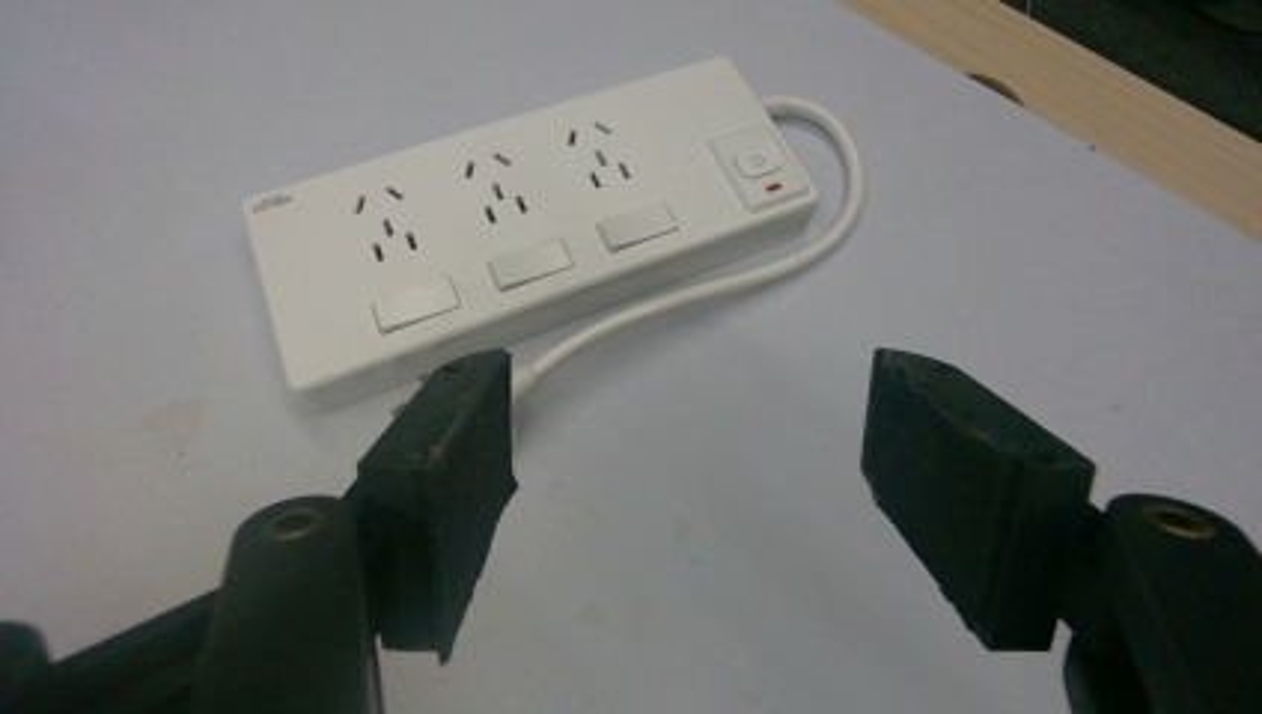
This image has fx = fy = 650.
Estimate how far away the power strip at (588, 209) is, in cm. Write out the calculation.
Real span ≈ 20.9 cm
Edges: (269, 308), (787, 149)
Apparent span = √((787 - 269)² + (308 - 149)²) = 542 px
Depth = focal length · real span / apparent span = 650 · 20.9 / 542 = 25.1 cm
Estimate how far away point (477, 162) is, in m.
0.260
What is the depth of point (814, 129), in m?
0.304
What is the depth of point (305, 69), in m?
0.307
